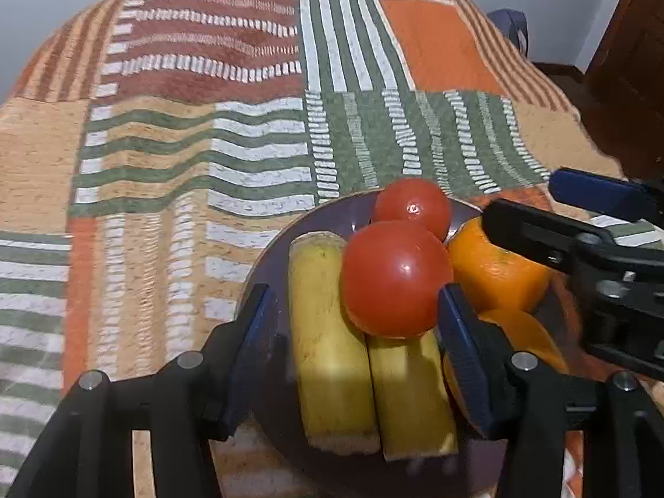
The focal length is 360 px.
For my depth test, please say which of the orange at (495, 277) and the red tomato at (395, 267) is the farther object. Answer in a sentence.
That's the orange.
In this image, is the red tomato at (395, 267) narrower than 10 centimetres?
Yes.
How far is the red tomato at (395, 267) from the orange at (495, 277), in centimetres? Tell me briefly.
Straight line: 7.3 centimetres.
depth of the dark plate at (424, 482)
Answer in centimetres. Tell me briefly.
13.5 centimetres.
